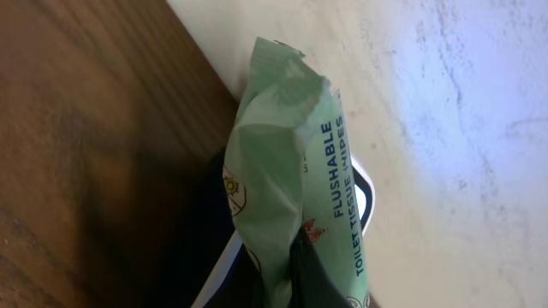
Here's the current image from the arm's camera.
1. More than 7 cm between the camera and pixel <402, 115>? Yes or no?
yes
2. which of pixel <229, 122> and pixel <165, 67> does the camera see from farther away
Answer in a sentence.
The farther one is pixel <229, 122>.
3. Report the depth value at pixel <35, 44>. Answer in a sentence.
I'd say 12.9 cm.
